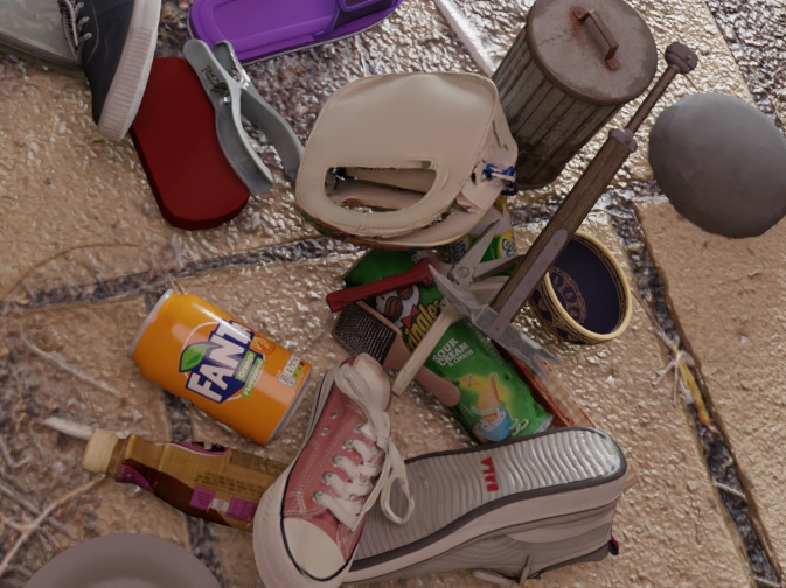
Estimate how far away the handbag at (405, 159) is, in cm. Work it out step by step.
Opposite edges: (301, 161), (516, 159)
Real size parallel to the image plane ≈ 19.8 cm
Size in the image = √((516 − 301)² + (161 − 159)²) = 215 px
Focal length ≈ 1070 px
Distance = focal length × real size ÷ size in the image = 1070 × 19.8 ÷ 215 = 98.5 cm
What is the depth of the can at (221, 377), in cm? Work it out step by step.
Opposite edges: (144, 319), (296, 409)
Real size parallel to the image plane ≈ 14.8 cm
Size in the image = √((296 − 144)² + (409 − 319)²) = 177 px
Distance = focal length × real size ÷ size in the image = 1070 × 14.8 ÷ 177 = 89.5 cm
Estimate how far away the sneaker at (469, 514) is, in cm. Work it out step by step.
Opposite edges: (359, 538), (626, 487)
Real size parallel to the image plane ≈ 22.8 cm
Size in the image = √((626 − 359)² + (538 − 487)²) = 272 px
Distance = focal length × real size ÷ size in the image = 1070 × 22.8 ÷ 272 = 89.7 cm
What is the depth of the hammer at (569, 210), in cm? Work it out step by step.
Opposite edges: (696, 53), (487, 337)
Real size parallel to the image plane ≈ 30.8 cm
Size in the image = √((696 − 487)² + (337 − 53)²) = 353 px
Distance = focal length × real size ÷ size in the image = 1070 × 30.8 ÷ 353 = 93.4 cm
